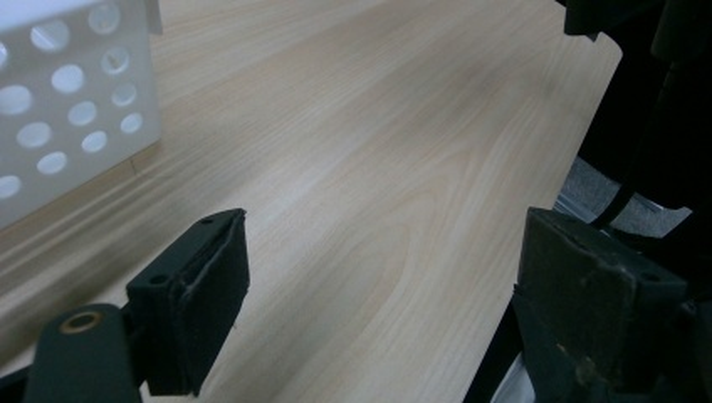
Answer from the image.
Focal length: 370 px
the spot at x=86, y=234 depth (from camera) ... 5.4 in
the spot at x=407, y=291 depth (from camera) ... 6.5 in
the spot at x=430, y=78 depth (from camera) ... 10.2 in
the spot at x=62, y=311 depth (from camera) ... 4.8 in
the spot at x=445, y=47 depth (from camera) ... 11.3 in
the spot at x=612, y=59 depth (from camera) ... 14.5 in
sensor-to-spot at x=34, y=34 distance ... 3.6 in
